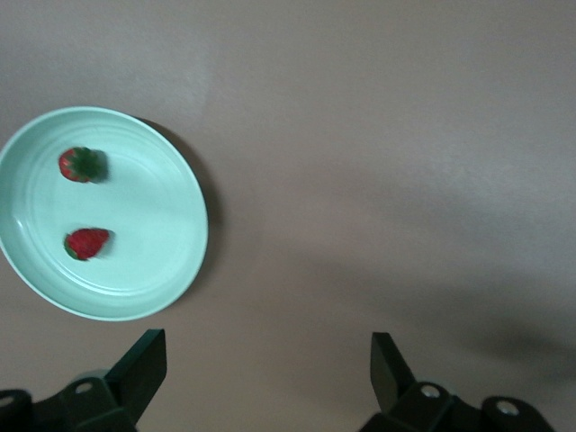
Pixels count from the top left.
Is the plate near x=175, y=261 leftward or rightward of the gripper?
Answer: Left for the plate near x=175, y=261.
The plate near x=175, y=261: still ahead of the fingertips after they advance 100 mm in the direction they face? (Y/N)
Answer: Y
